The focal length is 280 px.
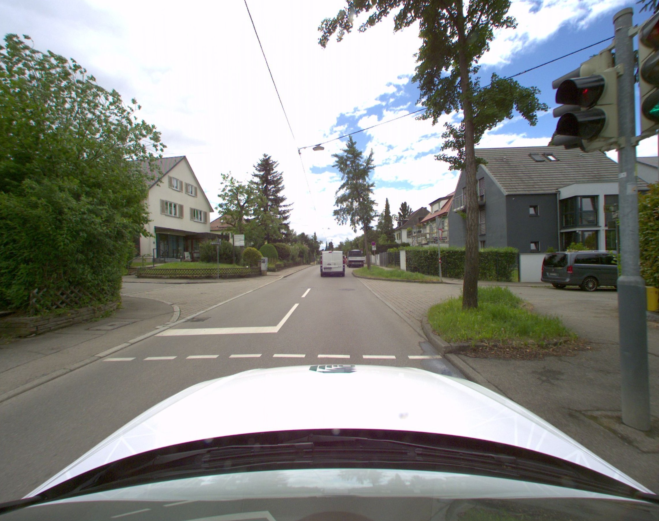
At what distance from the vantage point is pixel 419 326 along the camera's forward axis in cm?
596

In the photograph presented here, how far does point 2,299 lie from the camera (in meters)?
6.56

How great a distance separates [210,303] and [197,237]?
74.5ft

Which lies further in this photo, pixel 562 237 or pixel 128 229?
pixel 562 237

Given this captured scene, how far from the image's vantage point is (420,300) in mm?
9521

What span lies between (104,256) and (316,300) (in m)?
6.02

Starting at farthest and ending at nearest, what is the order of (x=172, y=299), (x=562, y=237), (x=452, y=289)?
1. (x=562, y=237)
2. (x=452, y=289)
3. (x=172, y=299)

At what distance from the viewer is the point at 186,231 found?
27.9 m

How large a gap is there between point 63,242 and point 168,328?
8.81ft

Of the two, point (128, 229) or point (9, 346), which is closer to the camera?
point (9, 346)

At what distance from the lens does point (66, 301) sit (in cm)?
628

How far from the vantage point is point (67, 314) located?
615 cm

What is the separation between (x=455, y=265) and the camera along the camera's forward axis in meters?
17.7

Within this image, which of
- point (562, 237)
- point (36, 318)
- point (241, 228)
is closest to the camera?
point (36, 318)

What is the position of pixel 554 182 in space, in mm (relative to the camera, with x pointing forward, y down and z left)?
(22195, -6107, -17815)

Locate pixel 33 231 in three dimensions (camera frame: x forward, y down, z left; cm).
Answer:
(556, -57, 587)

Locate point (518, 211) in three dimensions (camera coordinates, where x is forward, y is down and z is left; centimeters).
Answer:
(2157, -370, -1451)

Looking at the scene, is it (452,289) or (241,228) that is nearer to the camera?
(452,289)

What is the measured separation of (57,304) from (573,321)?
11.0m

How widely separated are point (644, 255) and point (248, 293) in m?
12.2

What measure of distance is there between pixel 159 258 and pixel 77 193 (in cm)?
2127

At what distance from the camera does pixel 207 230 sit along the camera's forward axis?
34.4 metres

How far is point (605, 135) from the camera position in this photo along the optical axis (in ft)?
7.84
